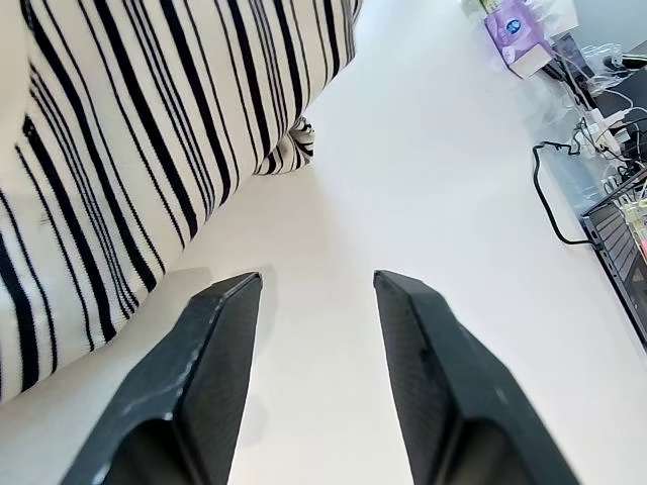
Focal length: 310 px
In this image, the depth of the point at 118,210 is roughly 10 centimetres.
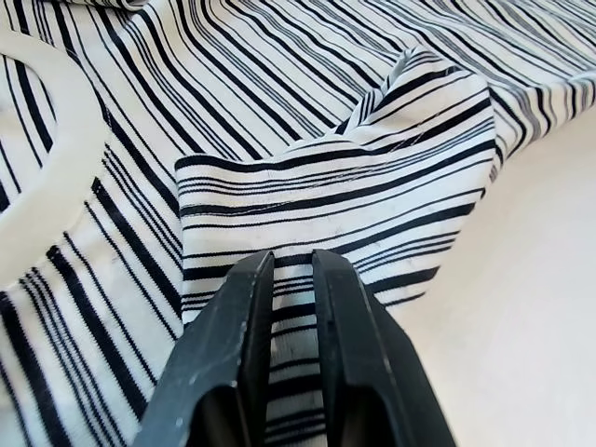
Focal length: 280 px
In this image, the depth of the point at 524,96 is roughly 14 centimetres.
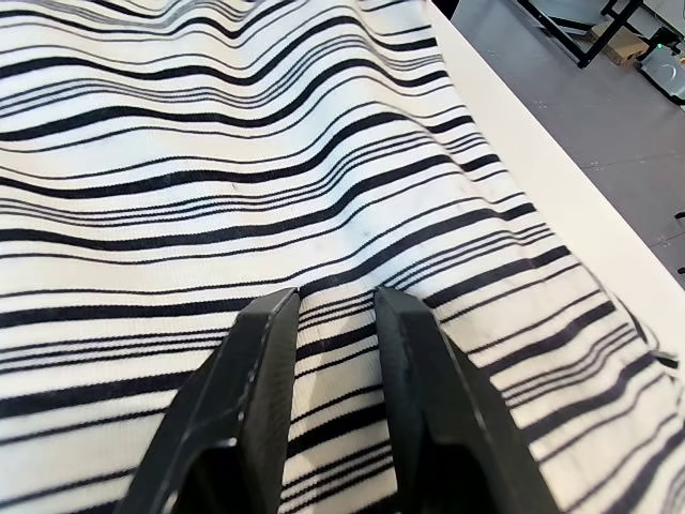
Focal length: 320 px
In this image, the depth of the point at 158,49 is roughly 13 centimetres.
